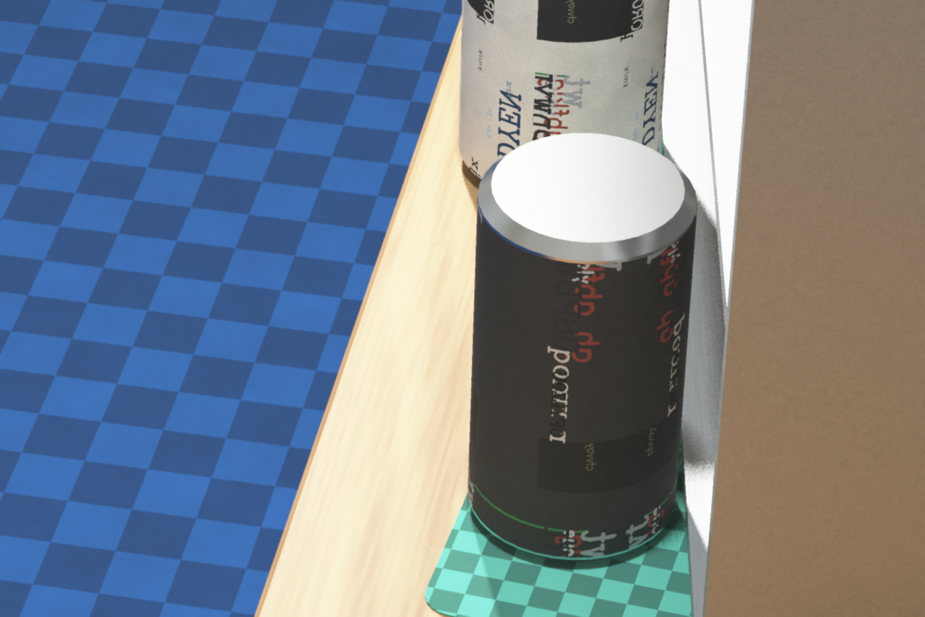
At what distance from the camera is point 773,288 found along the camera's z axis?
3.521 ft

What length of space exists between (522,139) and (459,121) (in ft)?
0.124

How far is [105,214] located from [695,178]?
1.471 metres

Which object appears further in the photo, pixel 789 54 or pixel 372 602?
pixel 372 602

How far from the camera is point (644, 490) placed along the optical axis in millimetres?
1211

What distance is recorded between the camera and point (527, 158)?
3.892 ft

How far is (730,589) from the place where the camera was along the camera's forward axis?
113.7 cm

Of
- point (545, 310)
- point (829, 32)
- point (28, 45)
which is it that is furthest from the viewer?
point (28, 45)

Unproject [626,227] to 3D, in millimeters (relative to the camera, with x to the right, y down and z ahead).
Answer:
(49, -24, 1158)

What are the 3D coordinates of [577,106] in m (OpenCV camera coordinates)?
(0.039, -0.069, 1.349)

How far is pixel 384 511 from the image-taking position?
124.3cm

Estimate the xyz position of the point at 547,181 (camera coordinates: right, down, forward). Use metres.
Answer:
(0.025, -0.038, 1.177)

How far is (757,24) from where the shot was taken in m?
1.023

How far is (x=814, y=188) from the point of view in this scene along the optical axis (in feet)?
3.457

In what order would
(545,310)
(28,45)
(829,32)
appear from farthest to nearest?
(28,45) > (545,310) > (829,32)

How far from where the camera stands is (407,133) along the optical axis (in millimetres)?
2911

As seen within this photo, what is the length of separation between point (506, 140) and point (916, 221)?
1.065ft

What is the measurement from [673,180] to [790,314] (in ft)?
0.366

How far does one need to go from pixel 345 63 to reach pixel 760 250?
1935 mm

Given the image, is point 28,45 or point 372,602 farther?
point 28,45

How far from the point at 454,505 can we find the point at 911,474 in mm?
187

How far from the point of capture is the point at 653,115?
54.08 inches
